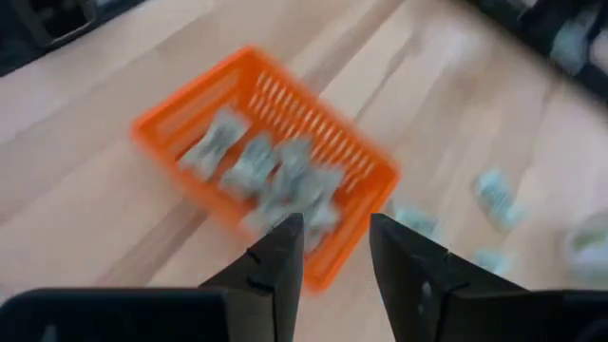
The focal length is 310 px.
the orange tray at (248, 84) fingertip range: 0.183 metres.
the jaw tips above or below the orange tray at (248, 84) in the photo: Below.
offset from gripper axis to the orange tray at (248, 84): Left 0.058 metres, then up 0.036 metres.
